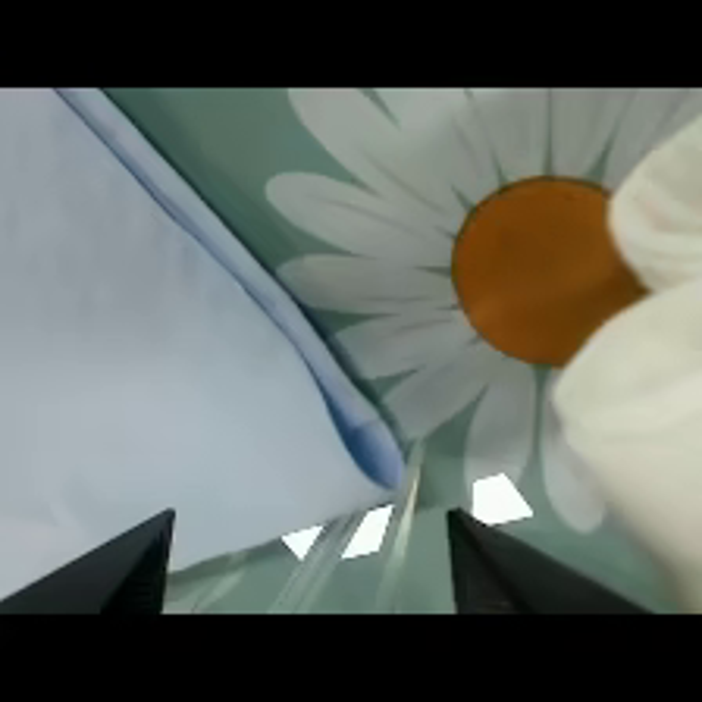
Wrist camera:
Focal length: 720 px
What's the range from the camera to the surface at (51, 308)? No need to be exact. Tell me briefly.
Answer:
9 in or so.
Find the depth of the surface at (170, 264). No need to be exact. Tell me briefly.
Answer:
I'd estimate 8 in.
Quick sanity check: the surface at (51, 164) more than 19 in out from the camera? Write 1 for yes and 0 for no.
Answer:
0
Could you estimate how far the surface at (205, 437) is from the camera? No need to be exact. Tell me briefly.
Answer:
Depth: 9 in.
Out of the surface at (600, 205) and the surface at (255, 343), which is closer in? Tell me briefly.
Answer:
The surface at (600, 205) sits closer.
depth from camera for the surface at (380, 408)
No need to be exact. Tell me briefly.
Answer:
Roughly 8 in from the viewpoint.
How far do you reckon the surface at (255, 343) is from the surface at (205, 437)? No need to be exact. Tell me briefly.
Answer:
That's roughly 2 in.
